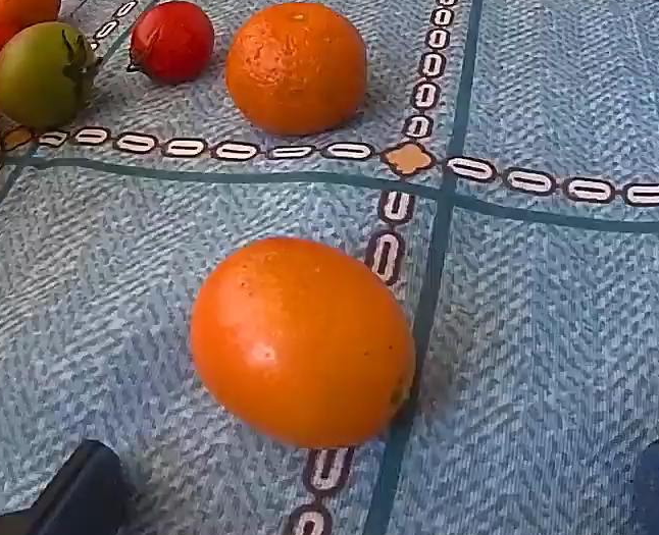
[INFO] distance from camera to the surface at 130,467 (mm): 114
[INFO] farther one between the surface at 442,175 and the surface at 28,465: surface at 442,175
[INFO] camera proximity the surface at 652,507 vs the surface at 78,6: surface at 652,507
